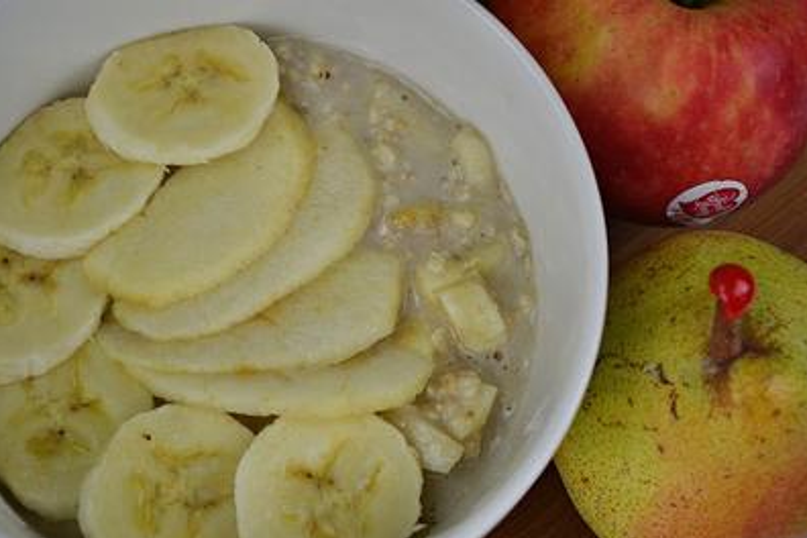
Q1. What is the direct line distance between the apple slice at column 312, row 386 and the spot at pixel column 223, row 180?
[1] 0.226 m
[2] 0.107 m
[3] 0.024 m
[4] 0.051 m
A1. 4

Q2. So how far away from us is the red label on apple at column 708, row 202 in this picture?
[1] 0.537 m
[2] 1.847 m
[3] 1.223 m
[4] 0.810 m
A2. 1

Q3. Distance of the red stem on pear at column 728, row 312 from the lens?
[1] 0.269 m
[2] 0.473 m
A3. 2

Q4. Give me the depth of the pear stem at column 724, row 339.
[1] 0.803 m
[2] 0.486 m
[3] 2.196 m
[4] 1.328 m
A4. 2

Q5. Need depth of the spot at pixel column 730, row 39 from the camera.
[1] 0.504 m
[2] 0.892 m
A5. 1

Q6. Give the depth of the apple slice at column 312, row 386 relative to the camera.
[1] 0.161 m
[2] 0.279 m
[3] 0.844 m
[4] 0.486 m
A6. 4

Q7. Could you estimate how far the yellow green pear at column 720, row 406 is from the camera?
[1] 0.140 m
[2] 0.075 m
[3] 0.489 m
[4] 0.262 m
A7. 3

